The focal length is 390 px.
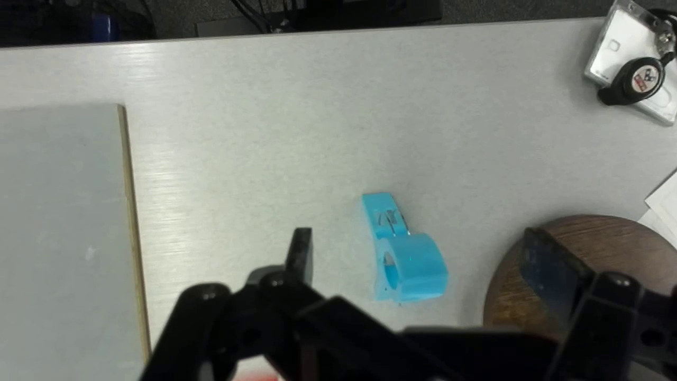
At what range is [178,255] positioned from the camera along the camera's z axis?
11.10 inches

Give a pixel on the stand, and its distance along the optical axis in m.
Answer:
[609,243], 0.291 m

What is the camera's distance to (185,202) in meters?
0.282

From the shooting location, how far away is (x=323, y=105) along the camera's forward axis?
0.288m

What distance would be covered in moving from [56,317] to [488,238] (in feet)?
1.048

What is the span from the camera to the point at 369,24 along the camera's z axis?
98.9 cm

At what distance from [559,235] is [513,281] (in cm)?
4.9

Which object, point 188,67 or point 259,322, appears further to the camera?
point 188,67

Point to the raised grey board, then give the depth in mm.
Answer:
(63, 237), 274 mm

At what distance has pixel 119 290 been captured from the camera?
278mm

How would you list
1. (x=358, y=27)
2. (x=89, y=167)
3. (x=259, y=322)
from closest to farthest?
(x=259, y=322) < (x=89, y=167) < (x=358, y=27)

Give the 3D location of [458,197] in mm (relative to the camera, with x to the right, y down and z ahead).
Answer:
(91, 5, 297)

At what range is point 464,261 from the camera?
29.8cm

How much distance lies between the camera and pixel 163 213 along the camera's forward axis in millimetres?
281

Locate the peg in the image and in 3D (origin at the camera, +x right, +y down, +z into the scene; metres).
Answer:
[420,267], at (0.038, 0.036, 0.183)

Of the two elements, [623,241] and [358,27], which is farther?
[358,27]

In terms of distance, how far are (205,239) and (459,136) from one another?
0.674 ft

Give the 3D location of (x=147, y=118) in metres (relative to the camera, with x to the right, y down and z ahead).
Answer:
(-0.139, -0.052, 0.279)

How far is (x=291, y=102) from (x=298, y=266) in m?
0.185

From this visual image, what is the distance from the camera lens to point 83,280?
27.5 cm
